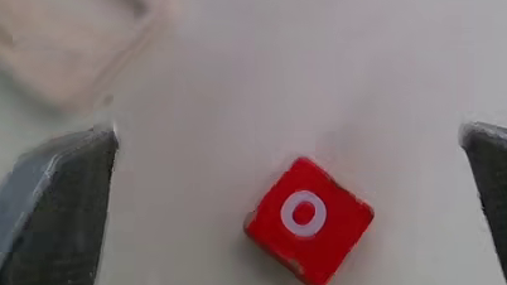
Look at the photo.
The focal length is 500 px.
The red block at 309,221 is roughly 0.030 m across.
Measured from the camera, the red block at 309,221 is 0.156 m away.
